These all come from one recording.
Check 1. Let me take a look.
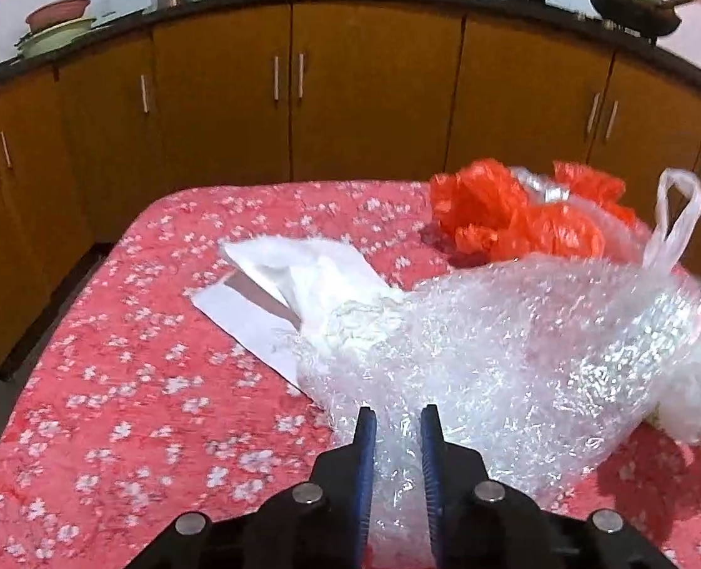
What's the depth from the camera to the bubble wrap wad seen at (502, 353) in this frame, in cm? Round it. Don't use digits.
Fourteen centimetres
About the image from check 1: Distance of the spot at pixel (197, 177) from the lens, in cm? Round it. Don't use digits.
Ninety-eight centimetres
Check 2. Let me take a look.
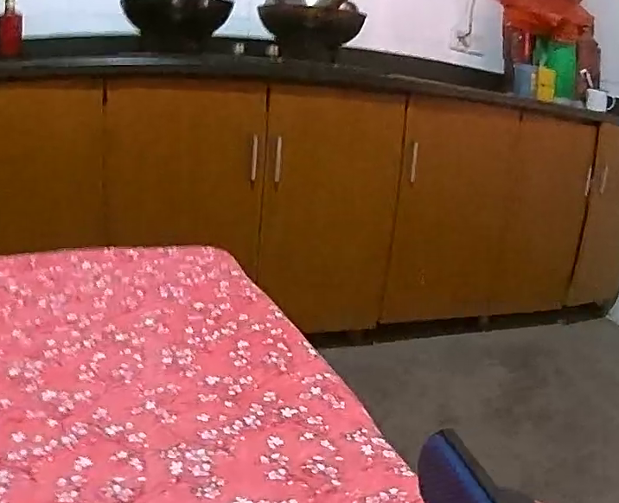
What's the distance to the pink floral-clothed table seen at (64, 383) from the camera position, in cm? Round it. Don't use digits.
Thirty-eight centimetres
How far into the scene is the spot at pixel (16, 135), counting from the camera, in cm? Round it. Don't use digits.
One hundred four centimetres
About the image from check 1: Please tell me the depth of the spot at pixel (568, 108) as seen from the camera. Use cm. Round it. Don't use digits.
Seventy-six centimetres
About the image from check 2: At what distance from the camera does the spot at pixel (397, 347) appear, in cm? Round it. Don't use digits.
One hundred fifty-eight centimetres
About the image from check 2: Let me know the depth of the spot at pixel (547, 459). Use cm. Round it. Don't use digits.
One hundred twelve centimetres
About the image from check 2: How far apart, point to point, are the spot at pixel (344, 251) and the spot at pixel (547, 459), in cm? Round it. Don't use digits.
Seventy-five centimetres
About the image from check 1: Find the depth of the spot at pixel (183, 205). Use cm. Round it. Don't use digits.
Thirty-three centimetres
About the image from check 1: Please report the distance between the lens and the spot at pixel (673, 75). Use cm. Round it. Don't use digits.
Sixty-two centimetres
